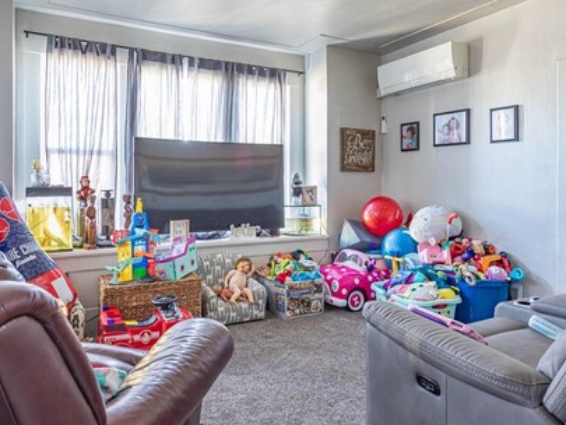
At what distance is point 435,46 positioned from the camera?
3.71m

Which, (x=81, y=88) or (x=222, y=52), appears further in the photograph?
(x=222, y=52)

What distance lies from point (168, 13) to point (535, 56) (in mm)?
2907

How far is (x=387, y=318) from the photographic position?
4.83 feet

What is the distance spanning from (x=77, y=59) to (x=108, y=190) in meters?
1.16

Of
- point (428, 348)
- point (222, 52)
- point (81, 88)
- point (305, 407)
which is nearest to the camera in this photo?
point (428, 348)

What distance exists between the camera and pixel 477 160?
3589 mm

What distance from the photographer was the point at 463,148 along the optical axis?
3702 millimetres

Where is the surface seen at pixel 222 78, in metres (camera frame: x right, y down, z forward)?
(-0.60, -1.34, 4.08)

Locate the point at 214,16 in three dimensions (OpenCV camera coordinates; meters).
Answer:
(-0.58, -1.66, 3.39)

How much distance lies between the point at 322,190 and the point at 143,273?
2.07 meters

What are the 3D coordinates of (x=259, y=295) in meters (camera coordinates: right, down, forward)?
(-0.19, 0.66, 3.40)

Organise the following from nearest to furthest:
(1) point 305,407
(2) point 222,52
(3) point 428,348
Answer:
(3) point 428,348, (1) point 305,407, (2) point 222,52

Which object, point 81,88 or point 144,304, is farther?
point 81,88

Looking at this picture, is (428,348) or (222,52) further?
(222,52)

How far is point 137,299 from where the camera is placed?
2.83m

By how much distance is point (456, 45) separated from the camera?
3500 mm

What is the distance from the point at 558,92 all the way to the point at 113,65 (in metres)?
3.57

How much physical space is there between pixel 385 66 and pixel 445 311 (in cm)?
247

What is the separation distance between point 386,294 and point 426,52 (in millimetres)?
2179

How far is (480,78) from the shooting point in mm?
3516

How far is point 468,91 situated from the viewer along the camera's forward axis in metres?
3.61

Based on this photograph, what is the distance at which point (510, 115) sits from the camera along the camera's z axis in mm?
3286
